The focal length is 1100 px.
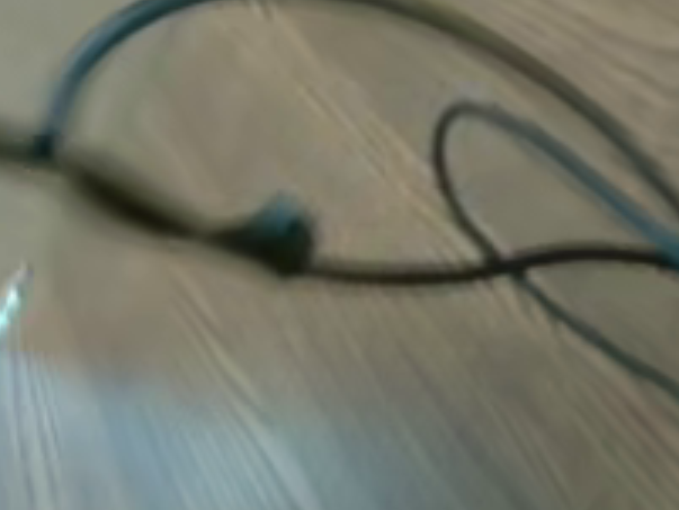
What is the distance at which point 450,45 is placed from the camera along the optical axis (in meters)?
0.589

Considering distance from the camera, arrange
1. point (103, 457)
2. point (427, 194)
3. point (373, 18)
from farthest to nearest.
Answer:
point (103, 457) > point (373, 18) > point (427, 194)

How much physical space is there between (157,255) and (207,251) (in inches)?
2.64

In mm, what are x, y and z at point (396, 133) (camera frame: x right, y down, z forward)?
(33, -66, 601)

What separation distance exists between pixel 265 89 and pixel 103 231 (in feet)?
0.652

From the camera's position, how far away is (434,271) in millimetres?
536

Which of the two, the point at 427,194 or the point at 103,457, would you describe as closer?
the point at 427,194

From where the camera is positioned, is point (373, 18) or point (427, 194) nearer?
point (427, 194)

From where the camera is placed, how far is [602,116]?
0.480 meters

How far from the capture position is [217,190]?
736 mm

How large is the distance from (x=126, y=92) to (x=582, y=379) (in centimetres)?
55.0

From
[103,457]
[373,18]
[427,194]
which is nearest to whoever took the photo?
[427,194]

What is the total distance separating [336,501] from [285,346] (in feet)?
0.352

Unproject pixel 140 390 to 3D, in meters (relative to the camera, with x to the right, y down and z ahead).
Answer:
(-0.125, 0.087, 0.727)

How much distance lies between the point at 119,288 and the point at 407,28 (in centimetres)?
29.9

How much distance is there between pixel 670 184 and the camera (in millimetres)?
439

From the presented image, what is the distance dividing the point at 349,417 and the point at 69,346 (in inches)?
13.48

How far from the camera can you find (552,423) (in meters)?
0.447

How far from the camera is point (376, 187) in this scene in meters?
0.600

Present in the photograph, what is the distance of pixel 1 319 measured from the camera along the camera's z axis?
3.103 feet

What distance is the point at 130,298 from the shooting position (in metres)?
0.783

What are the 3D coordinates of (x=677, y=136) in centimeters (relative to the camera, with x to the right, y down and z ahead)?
(14.1, -4.9, 44.4)
